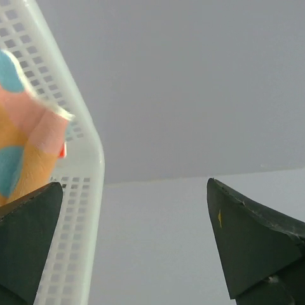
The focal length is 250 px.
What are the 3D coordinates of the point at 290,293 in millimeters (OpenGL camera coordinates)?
(38, -38, -69)

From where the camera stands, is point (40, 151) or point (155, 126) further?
point (155, 126)

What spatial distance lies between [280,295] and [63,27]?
0.966 ft

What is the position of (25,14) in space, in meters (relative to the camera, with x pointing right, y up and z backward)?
(-0.106, 0.115, -0.202)

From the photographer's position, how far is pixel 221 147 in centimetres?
38.5

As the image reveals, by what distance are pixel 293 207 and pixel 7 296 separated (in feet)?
1.251

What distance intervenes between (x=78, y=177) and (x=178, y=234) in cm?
16.8

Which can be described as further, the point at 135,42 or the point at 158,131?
the point at 158,131

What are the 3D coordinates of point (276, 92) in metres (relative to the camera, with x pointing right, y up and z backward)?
(0.156, 0.077, -0.321)

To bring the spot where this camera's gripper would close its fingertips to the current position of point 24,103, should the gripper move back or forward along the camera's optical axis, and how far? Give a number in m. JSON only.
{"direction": "forward", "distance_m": 0.081}

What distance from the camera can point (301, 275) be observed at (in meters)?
0.062

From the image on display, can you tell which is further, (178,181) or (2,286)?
(178,181)

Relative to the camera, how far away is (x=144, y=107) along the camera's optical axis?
1.105 ft

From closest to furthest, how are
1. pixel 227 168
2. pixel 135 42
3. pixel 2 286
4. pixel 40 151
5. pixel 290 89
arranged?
pixel 2 286, pixel 40 151, pixel 135 42, pixel 290 89, pixel 227 168

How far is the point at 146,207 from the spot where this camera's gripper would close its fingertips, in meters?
0.265

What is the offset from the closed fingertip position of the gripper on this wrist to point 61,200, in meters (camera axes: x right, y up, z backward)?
(-0.041, -0.008, 0.005)

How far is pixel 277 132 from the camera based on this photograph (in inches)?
14.33

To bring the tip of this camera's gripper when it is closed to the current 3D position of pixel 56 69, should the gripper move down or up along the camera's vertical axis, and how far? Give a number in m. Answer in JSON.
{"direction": "up", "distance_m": 0.100}

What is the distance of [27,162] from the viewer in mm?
221

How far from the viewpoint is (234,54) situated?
0.948 ft

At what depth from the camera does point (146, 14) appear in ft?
0.850

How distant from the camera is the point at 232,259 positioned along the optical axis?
109 millimetres

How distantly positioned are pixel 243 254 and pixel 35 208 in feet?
0.293

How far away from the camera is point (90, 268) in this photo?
0.248 meters

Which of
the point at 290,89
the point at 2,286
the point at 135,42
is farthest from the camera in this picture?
the point at 290,89

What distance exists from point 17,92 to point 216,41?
0.213 metres

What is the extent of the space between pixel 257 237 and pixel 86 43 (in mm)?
269
